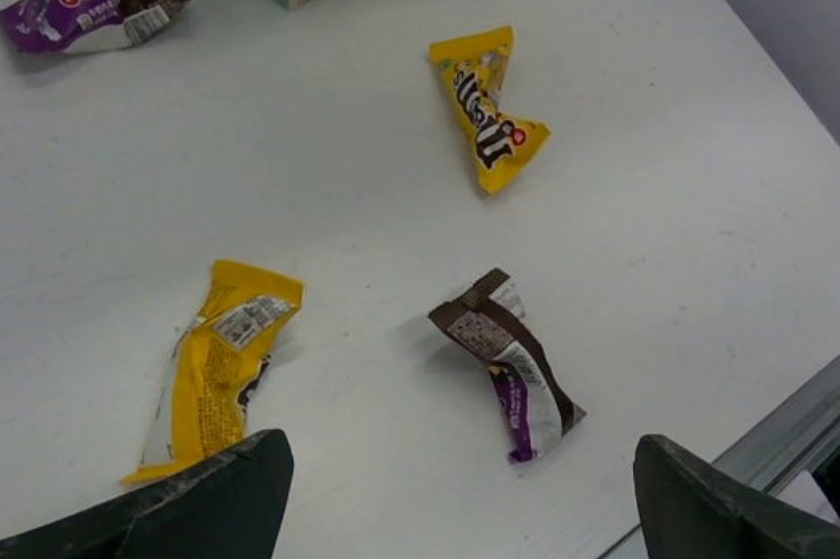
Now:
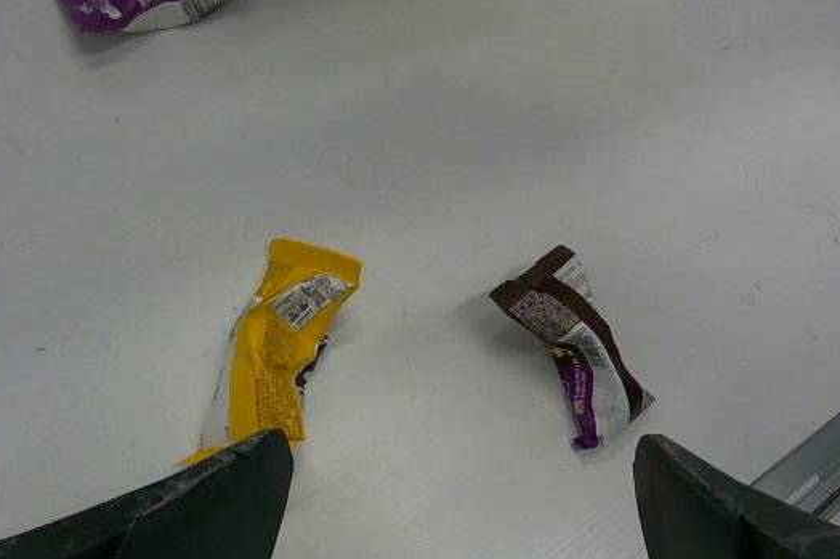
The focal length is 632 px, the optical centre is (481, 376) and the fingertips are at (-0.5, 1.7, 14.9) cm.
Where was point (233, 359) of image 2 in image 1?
[175, 378]
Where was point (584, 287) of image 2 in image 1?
[518, 308]
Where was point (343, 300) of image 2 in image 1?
[286, 320]
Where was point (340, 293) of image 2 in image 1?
[283, 314]
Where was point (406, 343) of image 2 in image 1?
[347, 362]
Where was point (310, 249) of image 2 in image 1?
[253, 270]
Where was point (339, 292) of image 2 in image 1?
[281, 312]
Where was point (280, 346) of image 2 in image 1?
[223, 365]
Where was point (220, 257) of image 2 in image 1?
[162, 277]
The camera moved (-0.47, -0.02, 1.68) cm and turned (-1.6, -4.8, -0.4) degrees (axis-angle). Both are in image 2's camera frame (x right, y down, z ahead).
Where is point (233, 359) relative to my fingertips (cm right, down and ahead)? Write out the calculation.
Same point in image 1: (175, 378)
Lens distortion: small
Without the rotation = (175, 378) rotated by (1.6, 4.8, 0.4) degrees = (238, 359)
Disparity in x = 238 - 233 = 5 px, too small to triangulate
Depth ~ 31.8 cm
Right of the camera = (x - centre x) * depth / focal length = (233 - 481) * 31.8 / 632 = -12.5 cm
Down from the camera = (y - centre y) * depth / focal length = (359 - 376) * 31.8 / 632 = -0.9 cm
From the fingertips = (right, down, depth) - fingertips = (-12.5, -0.9, 31.8) - (-0.5, 1.7, 14.9) = (-12.0, -2.6, 16.9) cm
Is that point where the fingertips would close? no
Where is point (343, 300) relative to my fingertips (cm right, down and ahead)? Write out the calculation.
Same point in image 1: (286, 320)
Lens distortion: small
Without the rotation = (286, 320) rotated by (1.6, 4.8, 0.4) degrees = (343, 302)
Disparity in y = 302 - 300 = 2 px, too small to triangulate
Depth ~ 34.4 cm
Right of the camera = (x - centre x) * depth / focal length = (343 - 481) * 34.4 / 632 = -7.5 cm
Down from the camera = (y - centre y) * depth / focal length = (300 - 376) * 34.4 / 632 = -4.1 cm
From the fingertips = (right, down, depth) - fingertips = (-7.5, -4.1, 34.4) - (-0.5, 1.7, 14.9) = (-7.0, -5.8, 19.5) cm
Is that point where the fingertips would close? no
